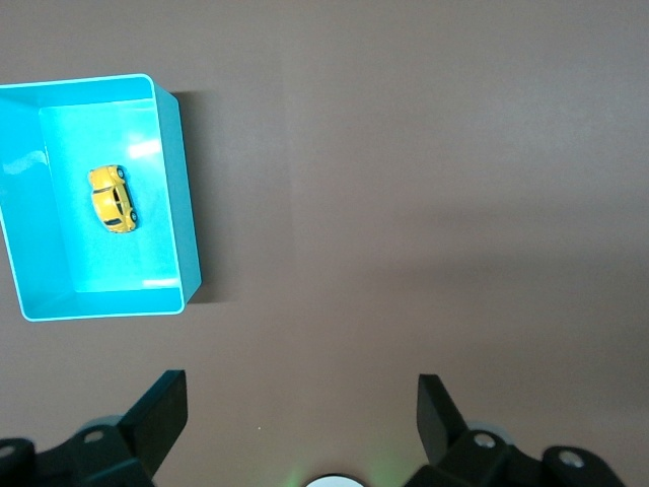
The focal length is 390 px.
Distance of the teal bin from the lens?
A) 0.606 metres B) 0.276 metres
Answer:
A
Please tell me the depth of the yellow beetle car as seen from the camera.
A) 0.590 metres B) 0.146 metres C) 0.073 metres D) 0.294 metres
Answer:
A
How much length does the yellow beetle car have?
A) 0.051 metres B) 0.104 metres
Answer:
B
